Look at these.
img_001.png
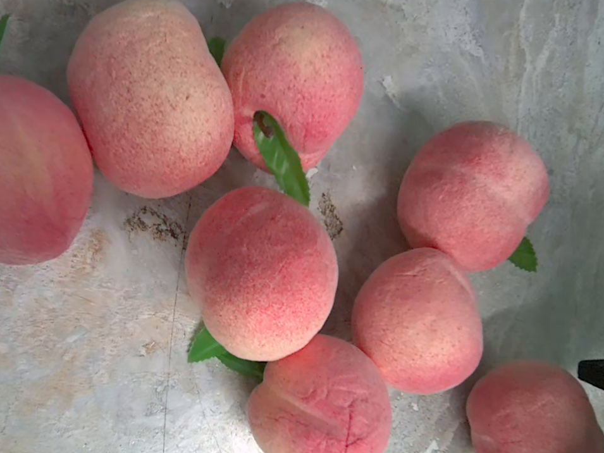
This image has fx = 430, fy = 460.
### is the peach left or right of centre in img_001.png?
left

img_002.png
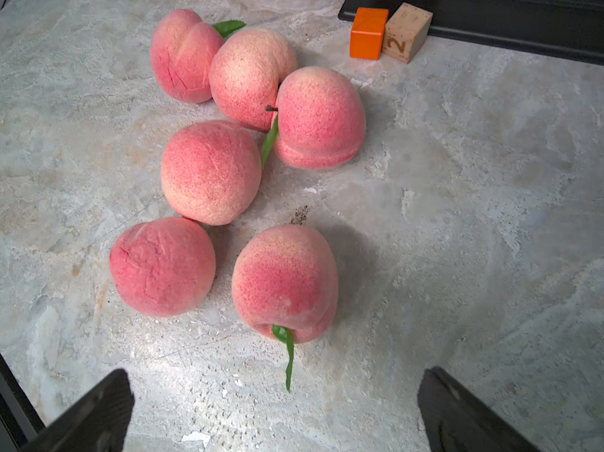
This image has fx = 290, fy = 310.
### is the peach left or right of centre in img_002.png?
left

